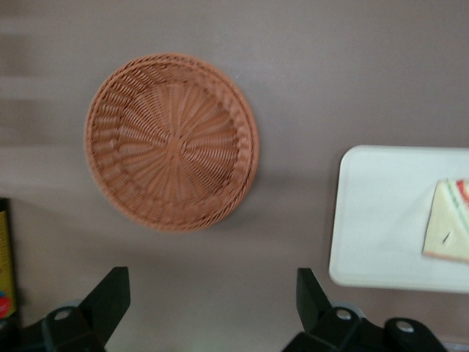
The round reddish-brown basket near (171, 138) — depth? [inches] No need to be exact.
About 20 inches.

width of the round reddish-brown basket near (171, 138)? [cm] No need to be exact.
I'd say 29 centimetres.

